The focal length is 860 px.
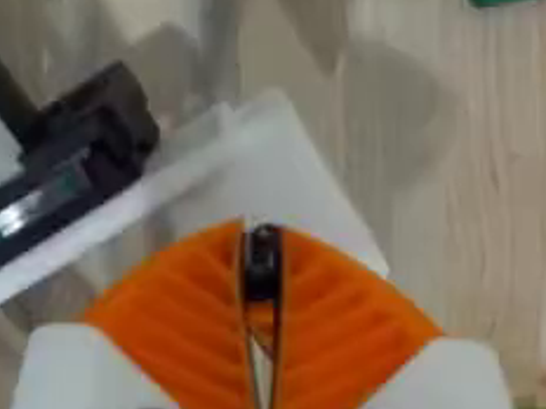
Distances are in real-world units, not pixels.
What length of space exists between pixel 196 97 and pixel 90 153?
195 mm

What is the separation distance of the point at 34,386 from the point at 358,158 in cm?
26.6

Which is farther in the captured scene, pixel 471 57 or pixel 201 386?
pixel 471 57

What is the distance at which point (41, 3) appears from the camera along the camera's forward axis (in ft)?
1.21

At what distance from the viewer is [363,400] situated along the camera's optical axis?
13.8 cm

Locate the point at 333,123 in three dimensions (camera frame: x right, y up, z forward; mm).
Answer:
(27, 37, 389)

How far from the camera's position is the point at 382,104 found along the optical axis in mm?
387

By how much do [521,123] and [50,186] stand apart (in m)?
0.26

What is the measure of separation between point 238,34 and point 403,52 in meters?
0.07

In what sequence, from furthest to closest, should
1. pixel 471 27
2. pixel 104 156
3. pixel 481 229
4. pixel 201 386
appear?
pixel 481 229 → pixel 471 27 → pixel 104 156 → pixel 201 386

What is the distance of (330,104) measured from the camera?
0.39m

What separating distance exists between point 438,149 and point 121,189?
22.8cm

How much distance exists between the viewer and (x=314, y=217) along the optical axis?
0.21m

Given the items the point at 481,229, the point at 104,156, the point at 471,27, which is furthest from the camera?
the point at 481,229

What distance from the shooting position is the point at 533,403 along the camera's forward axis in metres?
0.44

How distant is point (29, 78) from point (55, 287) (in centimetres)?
10.1

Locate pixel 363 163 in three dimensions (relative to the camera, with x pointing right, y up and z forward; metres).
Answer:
(0.041, 0.019, 0.395)

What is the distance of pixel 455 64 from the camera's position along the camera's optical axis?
1.254ft

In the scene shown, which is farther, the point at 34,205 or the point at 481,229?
the point at 481,229

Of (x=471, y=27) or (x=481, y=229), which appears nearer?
(x=471, y=27)

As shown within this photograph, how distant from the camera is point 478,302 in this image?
418mm

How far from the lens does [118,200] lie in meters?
0.20

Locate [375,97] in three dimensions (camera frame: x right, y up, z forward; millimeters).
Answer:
(45, 48, 386)
